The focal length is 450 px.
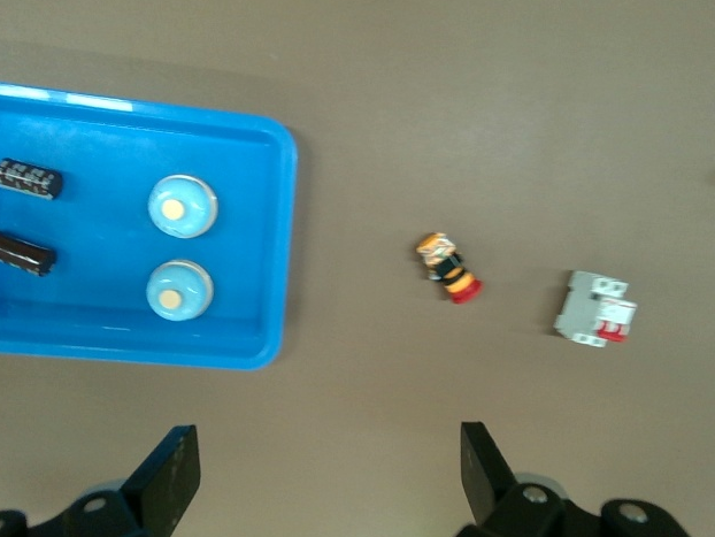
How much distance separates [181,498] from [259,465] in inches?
17.72

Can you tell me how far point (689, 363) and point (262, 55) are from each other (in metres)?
0.62

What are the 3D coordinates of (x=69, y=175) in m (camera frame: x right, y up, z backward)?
(-0.294, 0.095, -0.452)

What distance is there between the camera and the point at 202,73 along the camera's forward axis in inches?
17.43

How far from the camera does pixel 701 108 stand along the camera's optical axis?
488mm

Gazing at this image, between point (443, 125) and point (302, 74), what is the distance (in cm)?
15.5

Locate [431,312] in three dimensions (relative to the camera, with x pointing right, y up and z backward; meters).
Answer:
(0.086, -0.051, -0.516)

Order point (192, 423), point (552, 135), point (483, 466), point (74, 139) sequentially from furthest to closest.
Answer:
point (192, 423)
point (552, 135)
point (74, 139)
point (483, 466)

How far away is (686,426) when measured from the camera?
22.73 inches

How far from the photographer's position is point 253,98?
17.78 inches

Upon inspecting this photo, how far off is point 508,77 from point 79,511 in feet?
1.64

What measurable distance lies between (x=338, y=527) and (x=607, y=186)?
53.3 cm

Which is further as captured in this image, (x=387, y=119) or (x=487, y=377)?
(x=487, y=377)

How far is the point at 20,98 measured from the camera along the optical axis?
0.40 m

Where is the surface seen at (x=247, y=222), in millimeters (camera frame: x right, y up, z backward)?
(-117, 49, -475)

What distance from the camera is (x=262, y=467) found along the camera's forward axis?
0.55 metres

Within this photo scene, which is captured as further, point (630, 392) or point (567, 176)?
point (630, 392)

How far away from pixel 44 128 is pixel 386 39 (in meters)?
0.35

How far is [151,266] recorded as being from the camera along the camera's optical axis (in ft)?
1.57

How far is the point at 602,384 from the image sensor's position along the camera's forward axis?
21.83 inches

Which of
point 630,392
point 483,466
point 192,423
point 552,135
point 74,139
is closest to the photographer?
point 483,466

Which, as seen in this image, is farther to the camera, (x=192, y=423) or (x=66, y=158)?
(x=192, y=423)

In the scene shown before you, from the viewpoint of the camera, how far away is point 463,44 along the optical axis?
0.46m
